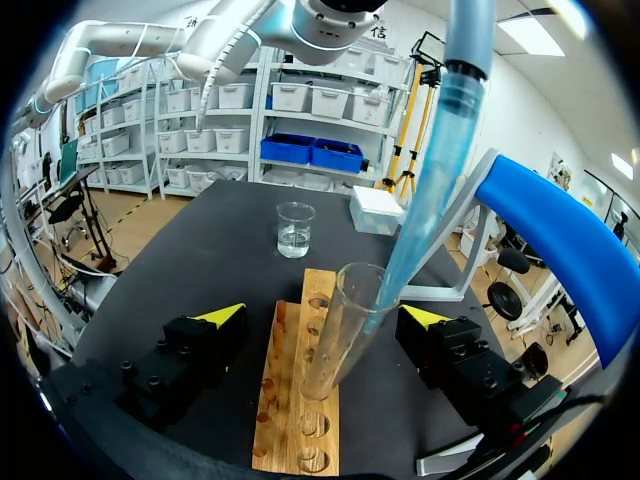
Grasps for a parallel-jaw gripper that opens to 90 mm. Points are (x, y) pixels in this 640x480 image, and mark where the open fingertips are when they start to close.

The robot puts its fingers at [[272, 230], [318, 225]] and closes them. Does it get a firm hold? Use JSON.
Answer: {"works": true}

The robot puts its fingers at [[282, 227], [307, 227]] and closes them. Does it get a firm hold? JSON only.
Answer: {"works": false, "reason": "too_narrow"}

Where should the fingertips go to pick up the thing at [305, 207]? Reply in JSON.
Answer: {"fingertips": [[270, 223], [318, 227]]}

